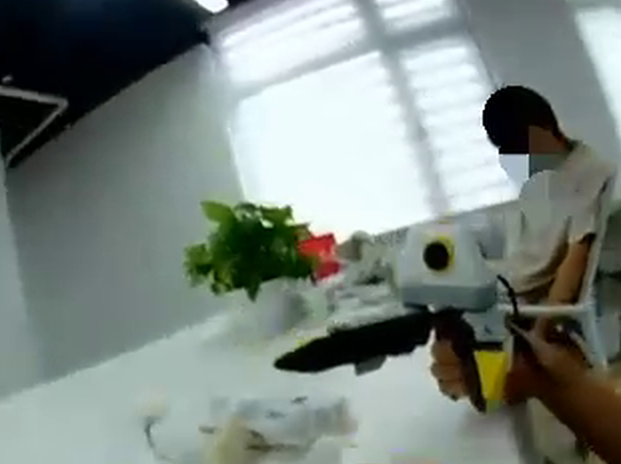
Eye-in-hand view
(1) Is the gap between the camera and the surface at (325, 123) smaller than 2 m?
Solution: no
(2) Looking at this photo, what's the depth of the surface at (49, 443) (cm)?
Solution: 48.1 cm from the camera.
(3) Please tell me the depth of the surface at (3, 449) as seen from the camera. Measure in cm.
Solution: That's 46.4 cm.
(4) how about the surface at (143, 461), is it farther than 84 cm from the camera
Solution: no
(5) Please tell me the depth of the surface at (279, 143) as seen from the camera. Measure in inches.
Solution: Close to 105.9 in.
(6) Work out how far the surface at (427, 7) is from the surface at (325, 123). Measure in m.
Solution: Estimated: 1.049 m.
